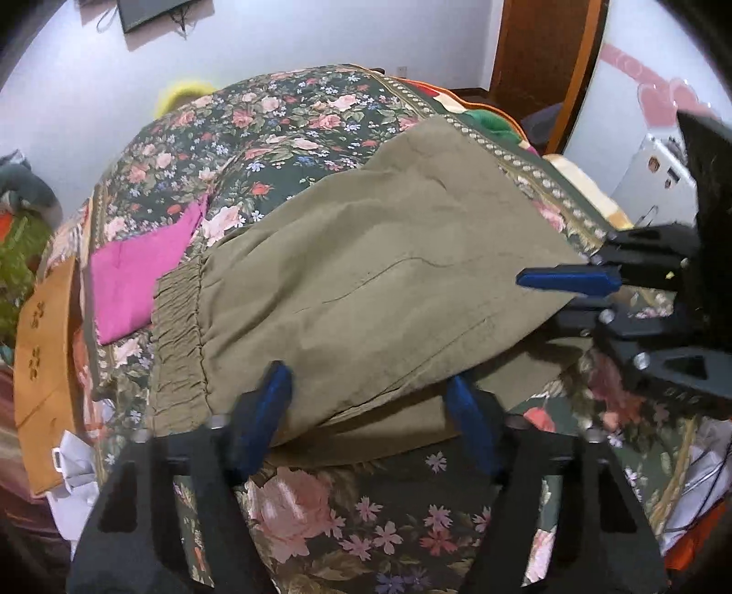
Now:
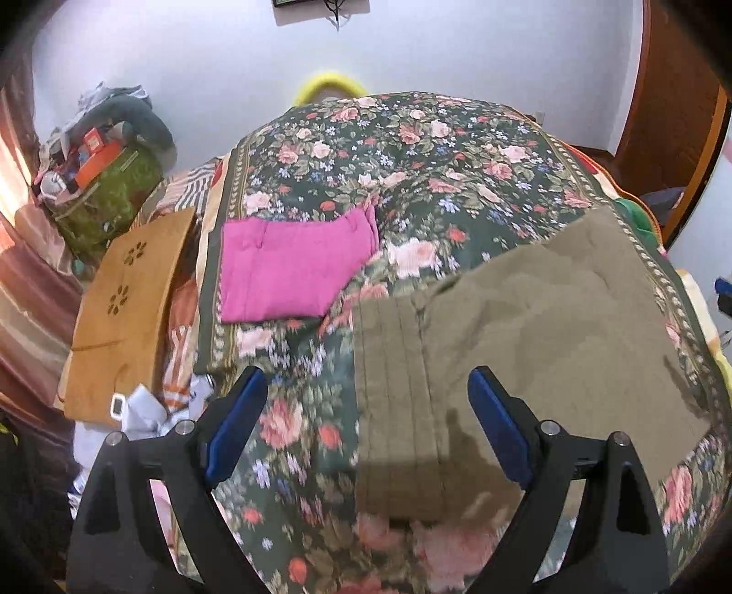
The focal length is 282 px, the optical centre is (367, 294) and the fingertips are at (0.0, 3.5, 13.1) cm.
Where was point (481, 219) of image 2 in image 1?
[286, 167]
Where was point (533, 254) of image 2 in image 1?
[342, 180]
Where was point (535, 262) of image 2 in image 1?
[345, 187]
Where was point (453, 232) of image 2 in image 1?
[256, 189]
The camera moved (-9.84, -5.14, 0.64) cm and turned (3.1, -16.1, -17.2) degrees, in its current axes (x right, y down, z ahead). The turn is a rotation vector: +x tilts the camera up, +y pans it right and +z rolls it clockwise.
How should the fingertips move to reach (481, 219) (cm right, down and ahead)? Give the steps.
In image 1: (286, 167)
Lens distortion: too large to triangulate
Estimated depth ≈ 30.7 cm
Right of the camera ≈ 13.4 cm
Down from the camera ≈ -9.0 cm
From the fingertips = (right, down, depth) - fingertips = (13.4, -9.0, 30.7) - (0.0, 3.5, 13.1) = (13.4, -12.5, 17.6) cm
If I closed now, would that point be between the fingertips? no
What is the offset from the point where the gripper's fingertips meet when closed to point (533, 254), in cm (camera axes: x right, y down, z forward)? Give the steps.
In image 1: (342, 180)
Lens distortion: too large to triangulate
Estimated depth ≈ 27.9 cm
Right of the camera ≈ 18.9 cm
Down from the camera ≈ -4.6 cm
From the fingertips = (right, down, depth) - fingertips = (18.9, -4.6, 27.9) - (0.0, 3.5, 13.1) = (18.9, -8.1, 14.8) cm
If I closed now, would that point be between the fingertips? no
